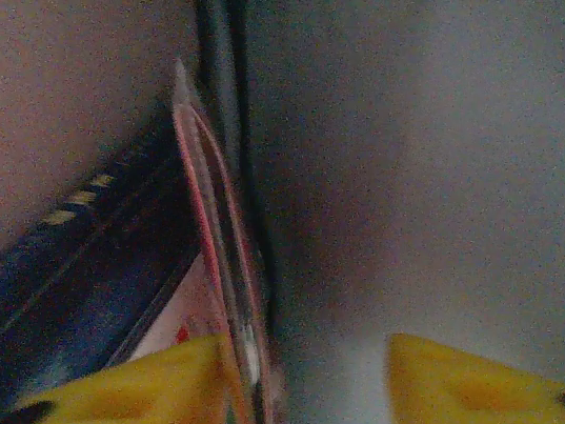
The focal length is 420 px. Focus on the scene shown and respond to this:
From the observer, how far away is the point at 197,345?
0.085 m

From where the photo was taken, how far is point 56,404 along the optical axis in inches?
2.57

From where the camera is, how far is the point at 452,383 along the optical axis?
2.74 inches

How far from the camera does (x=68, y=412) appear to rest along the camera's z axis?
0.207ft

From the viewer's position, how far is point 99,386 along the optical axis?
7.1cm

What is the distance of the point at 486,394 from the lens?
70mm

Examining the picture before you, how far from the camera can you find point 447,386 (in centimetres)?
6.8

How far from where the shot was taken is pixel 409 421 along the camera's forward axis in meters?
0.074
